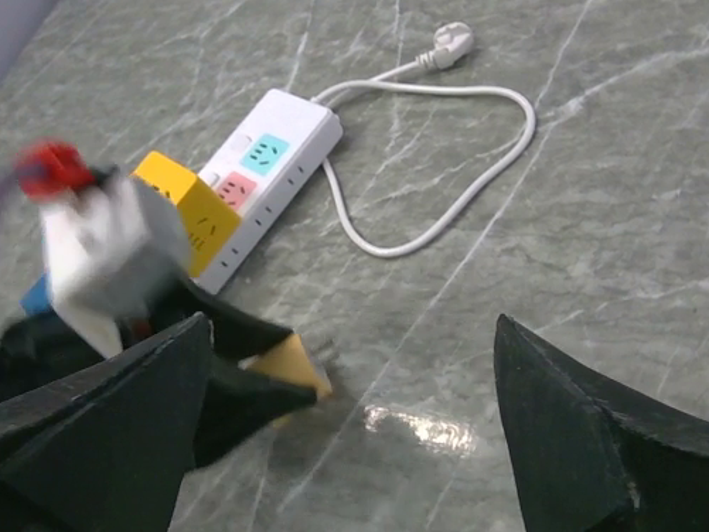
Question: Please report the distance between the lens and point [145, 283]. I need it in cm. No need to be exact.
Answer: approx. 22 cm

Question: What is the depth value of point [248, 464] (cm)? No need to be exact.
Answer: approx. 37 cm

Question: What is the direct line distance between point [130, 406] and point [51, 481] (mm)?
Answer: approx. 25 mm

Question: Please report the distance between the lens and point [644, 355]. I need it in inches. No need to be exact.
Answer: approx. 12 in

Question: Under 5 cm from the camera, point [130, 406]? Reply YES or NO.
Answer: NO

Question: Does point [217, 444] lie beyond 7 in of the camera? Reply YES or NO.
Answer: YES

